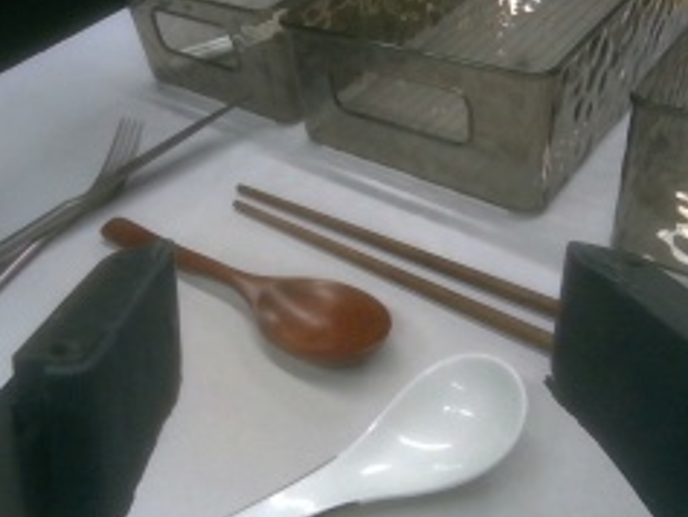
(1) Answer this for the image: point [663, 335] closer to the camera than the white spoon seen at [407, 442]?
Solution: Yes.
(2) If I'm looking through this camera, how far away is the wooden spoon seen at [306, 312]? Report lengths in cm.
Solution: It's 25.9 centimetres away.
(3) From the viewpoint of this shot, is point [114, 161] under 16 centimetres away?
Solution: No.
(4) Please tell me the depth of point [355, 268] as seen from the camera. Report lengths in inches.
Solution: 11.8 inches or so.
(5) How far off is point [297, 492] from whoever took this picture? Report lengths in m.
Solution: 0.209 metres, roughly.
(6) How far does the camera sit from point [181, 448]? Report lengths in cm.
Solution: Roughly 24.2 centimetres from the viewpoint.
